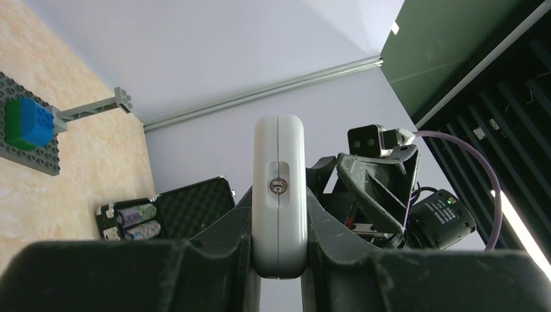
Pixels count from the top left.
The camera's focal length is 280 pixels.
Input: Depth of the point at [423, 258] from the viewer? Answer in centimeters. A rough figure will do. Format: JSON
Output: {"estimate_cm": 3}
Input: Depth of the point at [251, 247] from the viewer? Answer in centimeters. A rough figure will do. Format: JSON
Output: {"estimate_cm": 9}
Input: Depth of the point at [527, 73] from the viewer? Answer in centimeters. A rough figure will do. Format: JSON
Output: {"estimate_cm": 174}
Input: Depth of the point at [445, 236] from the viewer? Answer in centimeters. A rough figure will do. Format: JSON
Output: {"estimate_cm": 30}
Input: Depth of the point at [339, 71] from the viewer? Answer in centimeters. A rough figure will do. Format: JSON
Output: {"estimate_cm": 110}
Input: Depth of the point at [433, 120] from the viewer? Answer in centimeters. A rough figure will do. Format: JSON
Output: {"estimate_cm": 243}
